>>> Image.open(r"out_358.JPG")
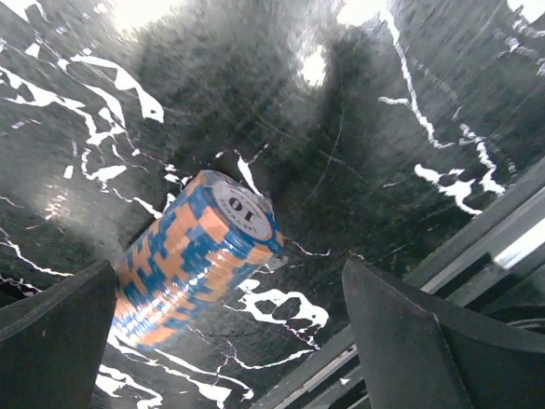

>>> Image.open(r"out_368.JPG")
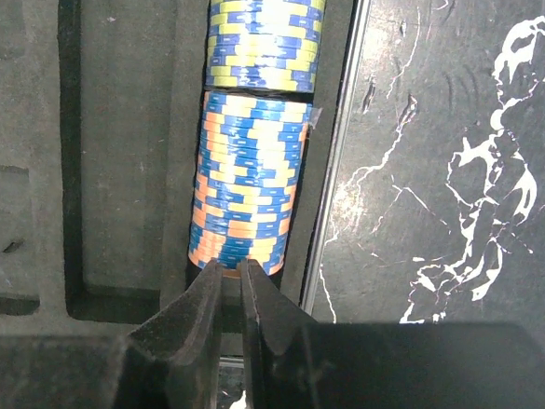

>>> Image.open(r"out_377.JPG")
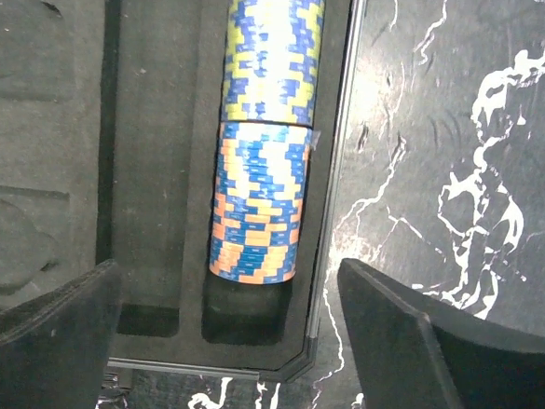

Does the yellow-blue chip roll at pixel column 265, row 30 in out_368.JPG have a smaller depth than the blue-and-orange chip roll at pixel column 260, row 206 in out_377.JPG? Yes.
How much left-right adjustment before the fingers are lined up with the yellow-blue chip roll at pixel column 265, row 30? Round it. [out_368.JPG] Right 1 centimeter.
